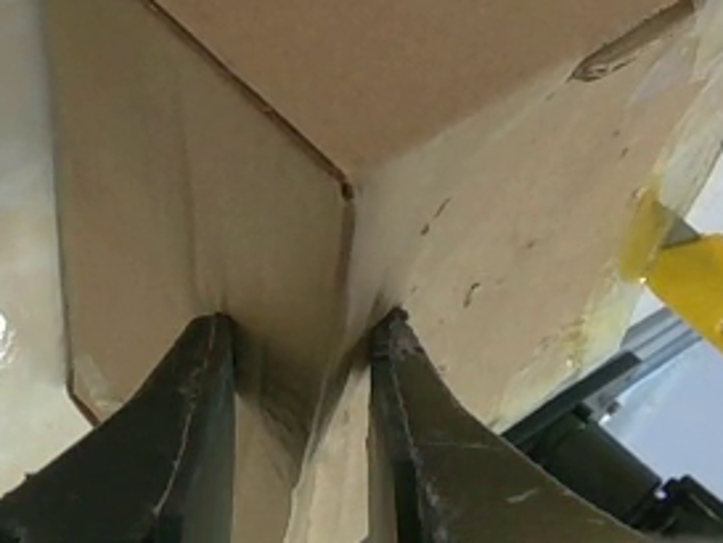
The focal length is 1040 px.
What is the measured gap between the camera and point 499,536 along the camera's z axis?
0.08 meters

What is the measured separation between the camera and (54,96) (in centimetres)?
14.4

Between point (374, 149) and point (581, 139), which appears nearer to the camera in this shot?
point (374, 149)

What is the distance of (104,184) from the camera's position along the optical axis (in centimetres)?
14.4

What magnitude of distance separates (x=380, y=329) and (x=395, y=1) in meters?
0.04

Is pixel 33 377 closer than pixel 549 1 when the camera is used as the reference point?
No

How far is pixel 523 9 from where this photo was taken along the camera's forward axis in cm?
11.8

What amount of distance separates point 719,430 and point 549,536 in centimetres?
86.9

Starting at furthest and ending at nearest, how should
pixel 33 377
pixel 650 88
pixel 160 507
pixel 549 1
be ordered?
pixel 33 377 → pixel 650 88 → pixel 549 1 → pixel 160 507

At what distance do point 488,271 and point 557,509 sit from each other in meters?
0.07

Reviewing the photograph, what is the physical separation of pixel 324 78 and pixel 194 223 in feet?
0.10

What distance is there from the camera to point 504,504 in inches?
3.30

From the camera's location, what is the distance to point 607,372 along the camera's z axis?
634 millimetres

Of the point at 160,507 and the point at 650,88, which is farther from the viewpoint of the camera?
the point at 650,88

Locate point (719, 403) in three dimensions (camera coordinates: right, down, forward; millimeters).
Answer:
(295, 109, 884)

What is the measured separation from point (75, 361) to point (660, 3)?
0.13m

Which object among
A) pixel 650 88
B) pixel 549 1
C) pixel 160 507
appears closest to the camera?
pixel 160 507

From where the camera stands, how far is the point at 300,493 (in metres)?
0.15

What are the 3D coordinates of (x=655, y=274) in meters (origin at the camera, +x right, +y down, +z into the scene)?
(0.058, 0.000, 0.210)

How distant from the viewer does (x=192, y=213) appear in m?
0.13

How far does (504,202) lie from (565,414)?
47.6 cm

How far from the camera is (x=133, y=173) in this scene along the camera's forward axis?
0.13 meters

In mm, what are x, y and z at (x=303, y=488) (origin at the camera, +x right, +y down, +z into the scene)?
(-8, 30, 146)
